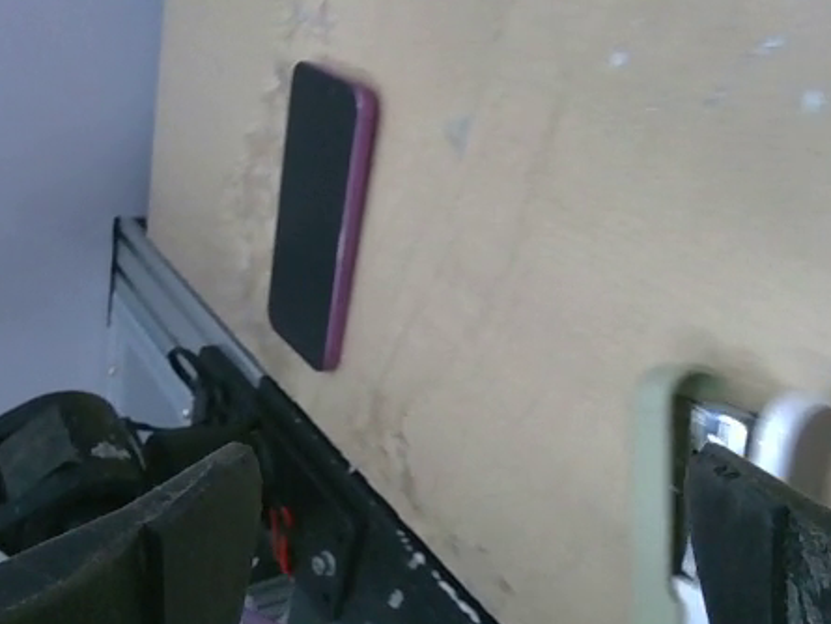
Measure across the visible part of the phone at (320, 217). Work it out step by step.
Physical size ~ 14.3 cm
Edges: (305, 359), (336, 75)
Size in the image = sqrt((336 - 305)**2 + (359 - 75)**2) = 286 px
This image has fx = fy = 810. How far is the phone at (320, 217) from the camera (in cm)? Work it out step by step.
Distance = focal length * physical size / size in the image = 810 * 14.3 / 286 = 40.5 cm
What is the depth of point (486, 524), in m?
0.343
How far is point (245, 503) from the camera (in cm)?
13.8
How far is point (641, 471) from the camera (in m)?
0.241
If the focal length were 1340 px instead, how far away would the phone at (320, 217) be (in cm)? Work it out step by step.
Distance = focal length * physical size / size in the image = 1340 * 14.3 / 286 = 67.0 cm
